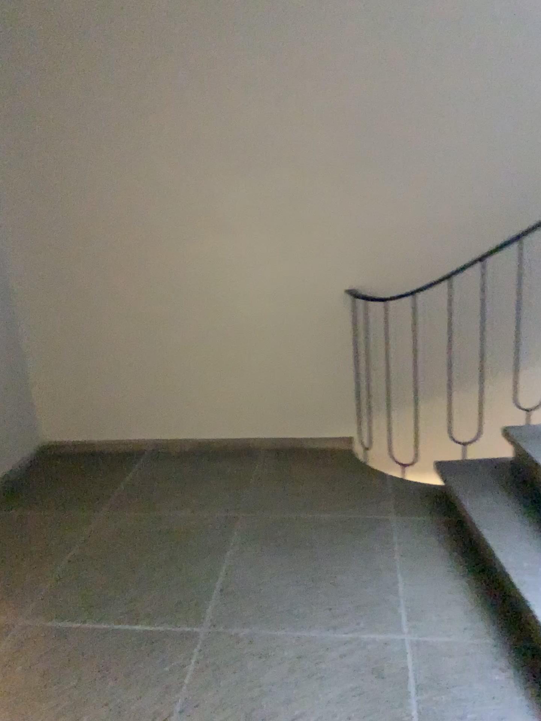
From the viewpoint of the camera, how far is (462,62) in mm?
2723

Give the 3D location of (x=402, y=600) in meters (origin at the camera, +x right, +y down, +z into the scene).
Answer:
(0.47, 0.87, 2.08)

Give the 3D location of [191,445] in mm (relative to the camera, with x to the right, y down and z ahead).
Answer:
(-446, 531, 3416)

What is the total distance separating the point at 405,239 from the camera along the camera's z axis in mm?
2975

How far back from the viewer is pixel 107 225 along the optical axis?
3.15 metres

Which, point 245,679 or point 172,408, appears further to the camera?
point 172,408

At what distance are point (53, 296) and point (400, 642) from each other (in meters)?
2.47

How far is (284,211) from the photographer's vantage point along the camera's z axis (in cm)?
302

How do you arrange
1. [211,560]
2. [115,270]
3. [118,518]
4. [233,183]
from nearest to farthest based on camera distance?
[211,560]
[118,518]
[233,183]
[115,270]

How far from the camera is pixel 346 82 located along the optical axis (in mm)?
2811

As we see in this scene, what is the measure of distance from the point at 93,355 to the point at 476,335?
2071 mm

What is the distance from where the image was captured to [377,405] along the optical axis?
323 centimetres

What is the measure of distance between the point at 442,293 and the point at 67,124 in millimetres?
2091

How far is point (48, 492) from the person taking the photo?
3.03m

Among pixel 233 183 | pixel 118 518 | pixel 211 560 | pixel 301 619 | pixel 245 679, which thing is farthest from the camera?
pixel 233 183

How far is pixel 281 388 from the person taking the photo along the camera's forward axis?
3277 millimetres

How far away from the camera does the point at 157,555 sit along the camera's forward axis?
2.45 meters

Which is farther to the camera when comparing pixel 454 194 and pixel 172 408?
pixel 172 408

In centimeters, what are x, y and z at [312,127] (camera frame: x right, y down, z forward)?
(21, -110, 289)

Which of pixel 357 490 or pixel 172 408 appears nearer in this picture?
pixel 357 490

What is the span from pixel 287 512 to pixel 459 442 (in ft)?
3.49

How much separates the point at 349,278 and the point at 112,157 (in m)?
1.36

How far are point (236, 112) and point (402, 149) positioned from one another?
2.72 ft
